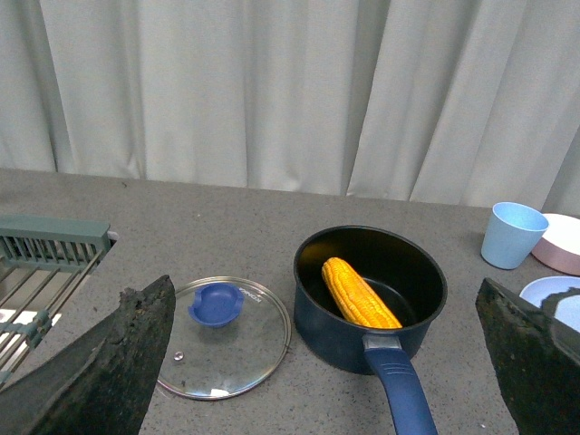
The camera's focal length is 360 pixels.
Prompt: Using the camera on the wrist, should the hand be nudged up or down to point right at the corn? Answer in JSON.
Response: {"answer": "down"}

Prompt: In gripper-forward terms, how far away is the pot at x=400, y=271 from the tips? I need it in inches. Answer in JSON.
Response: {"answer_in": 11.9}

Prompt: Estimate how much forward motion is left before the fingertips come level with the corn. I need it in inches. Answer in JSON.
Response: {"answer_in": 8.3}

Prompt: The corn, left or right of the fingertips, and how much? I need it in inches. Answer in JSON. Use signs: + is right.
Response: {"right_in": 2.7}

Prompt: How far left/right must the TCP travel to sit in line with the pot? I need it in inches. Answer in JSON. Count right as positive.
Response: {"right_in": 5.3}

